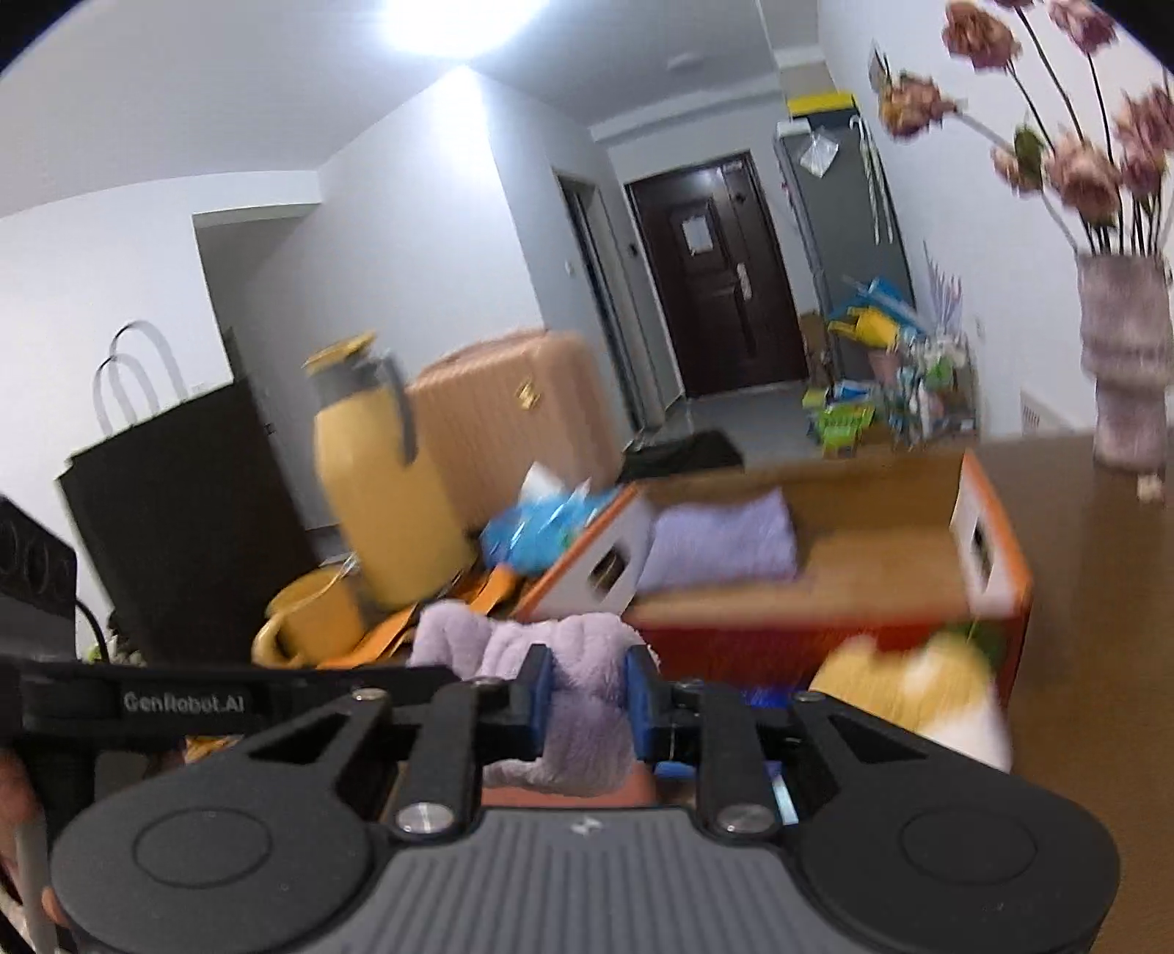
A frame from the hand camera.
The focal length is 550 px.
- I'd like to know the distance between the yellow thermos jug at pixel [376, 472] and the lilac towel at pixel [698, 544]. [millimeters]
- They're about 349 mm apart.
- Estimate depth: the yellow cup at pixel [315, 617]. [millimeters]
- It's about 517 mm away.
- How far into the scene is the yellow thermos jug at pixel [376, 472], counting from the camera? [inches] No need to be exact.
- Maybe 22 in.
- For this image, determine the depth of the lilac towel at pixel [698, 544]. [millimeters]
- 468 mm or so.
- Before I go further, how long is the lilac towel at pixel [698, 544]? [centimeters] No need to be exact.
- 13 cm.
